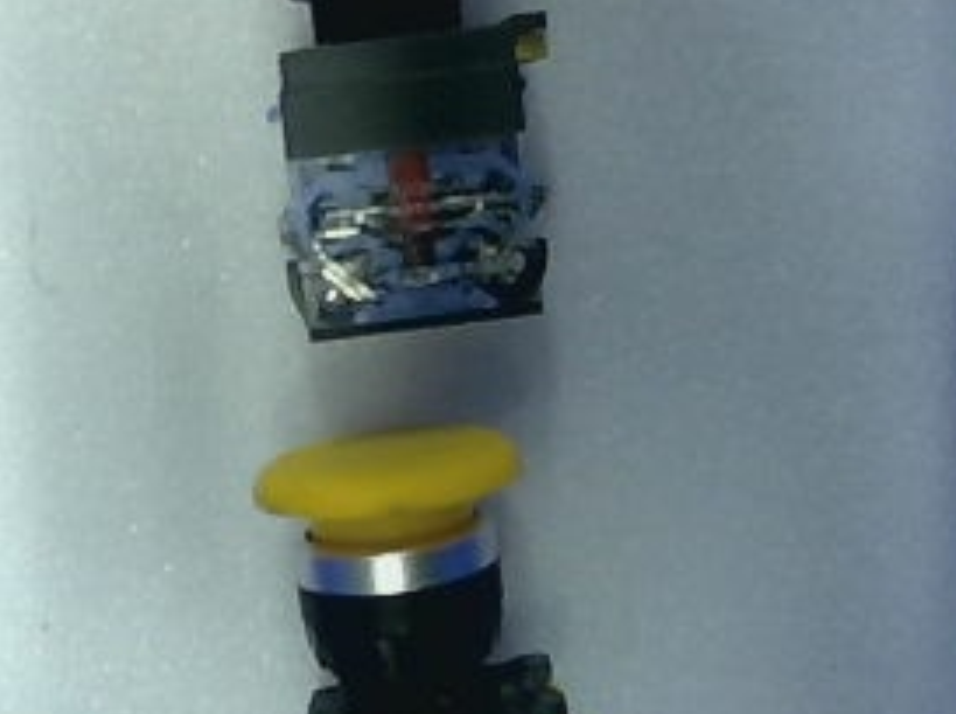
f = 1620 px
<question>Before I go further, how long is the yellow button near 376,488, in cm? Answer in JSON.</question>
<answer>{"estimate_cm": 4}</answer>
